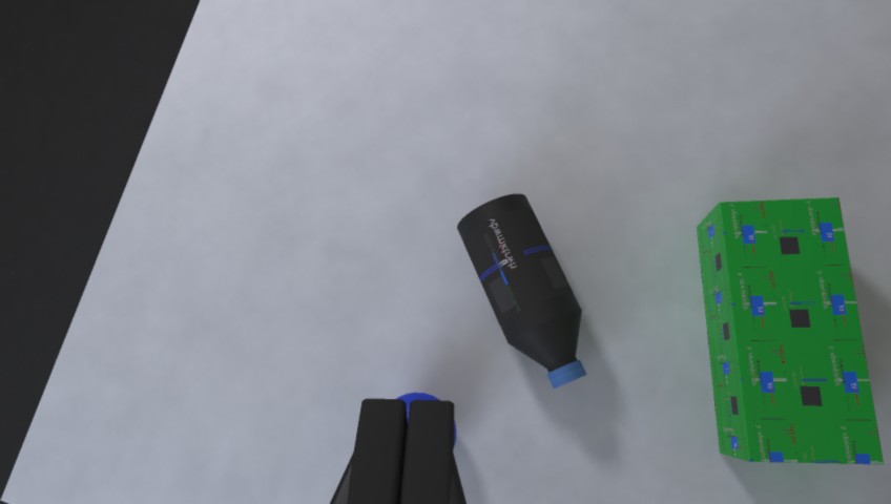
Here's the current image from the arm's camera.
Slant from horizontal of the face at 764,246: 0°
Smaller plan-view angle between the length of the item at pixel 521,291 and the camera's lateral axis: 67°
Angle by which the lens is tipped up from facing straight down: 17°
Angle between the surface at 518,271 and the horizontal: 4°
